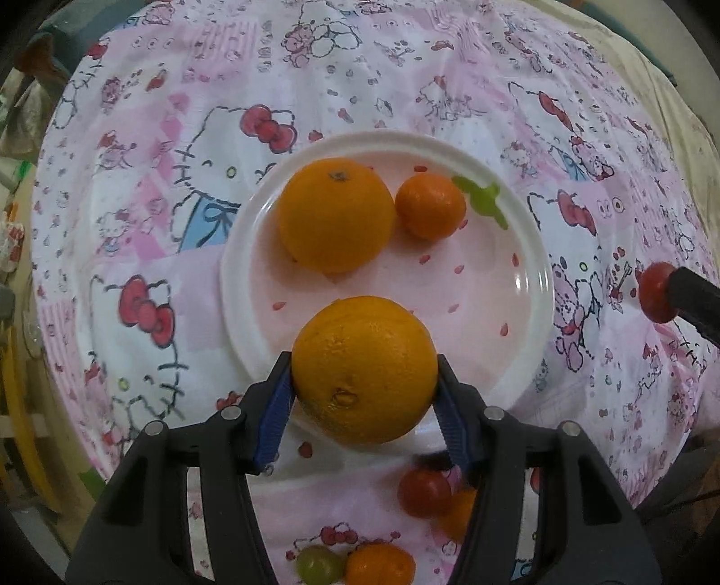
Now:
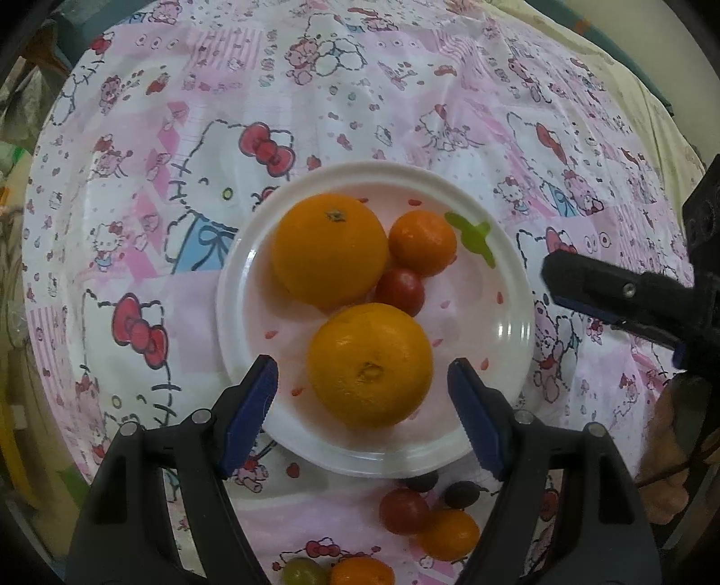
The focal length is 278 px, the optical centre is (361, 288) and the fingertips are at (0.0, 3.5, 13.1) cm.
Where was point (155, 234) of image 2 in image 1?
[161, 217]
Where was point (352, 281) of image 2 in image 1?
[360, 248]
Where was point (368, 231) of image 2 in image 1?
[373, 197]
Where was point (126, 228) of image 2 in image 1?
[132, 214]
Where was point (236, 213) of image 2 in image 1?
[241, 189]
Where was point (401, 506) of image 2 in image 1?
[420, 487]
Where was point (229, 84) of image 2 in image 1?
[227, 74]
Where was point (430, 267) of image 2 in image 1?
[440, 229]
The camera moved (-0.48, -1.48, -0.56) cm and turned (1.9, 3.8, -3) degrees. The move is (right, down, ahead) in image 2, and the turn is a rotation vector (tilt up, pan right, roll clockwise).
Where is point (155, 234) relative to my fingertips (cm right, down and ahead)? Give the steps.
Same point in image 1: (161, 217)
Lens distortion: too large to triangulate
Depth by eye ≈ 14.3 cm
Right of the camera ≈ -13.5 cm
Down from the camera ≈ -3.6 cm
From the fingertips = (right, down, depth) − fingertips = (-13.5, -3.6, 14.3) − (0.0, 3.5, 13.1) = (-13.5, -7.1, 1.2) cm
Is that point where the fingertips would close? no
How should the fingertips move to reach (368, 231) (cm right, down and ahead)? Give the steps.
Same point in image 1: (373, 197)
Lens distortion: too large to triangulate
Depth by eye ≈ 13.8 cm
Right of the camera = (x − centre x) × depth ÷ focal length = (368 − 361) × 13.8 ÷ 278 = 0.3 cm
Down from the camera = (y − centre y) × depth ÷ focal length = (231 − 288) × 13.8 ÷ 278 = -2.8 cm
From the fingertips = (right, down, depth) − fingertips = (0.3, -2.8, 13.8) − (0.0, 3.5, 13.1) = (0.3, -6.3, 0.7) cm
Is that point where the fingertips would close? no
